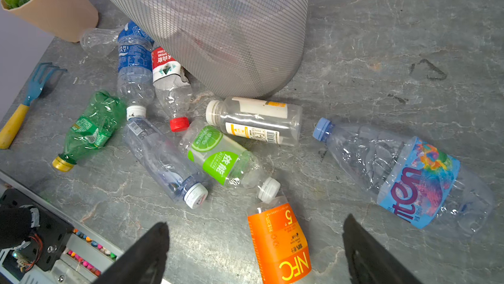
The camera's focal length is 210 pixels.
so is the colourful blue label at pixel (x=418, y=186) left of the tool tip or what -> no
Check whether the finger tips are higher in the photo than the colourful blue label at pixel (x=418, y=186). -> no
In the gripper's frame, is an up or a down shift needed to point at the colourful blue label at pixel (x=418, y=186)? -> down
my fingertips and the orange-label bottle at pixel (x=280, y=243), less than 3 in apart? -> no
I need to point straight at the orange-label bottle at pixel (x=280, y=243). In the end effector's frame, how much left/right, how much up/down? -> right by 0.031 m, down by 0.150 m
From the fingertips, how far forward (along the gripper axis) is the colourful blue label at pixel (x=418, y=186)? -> ~0.115 m
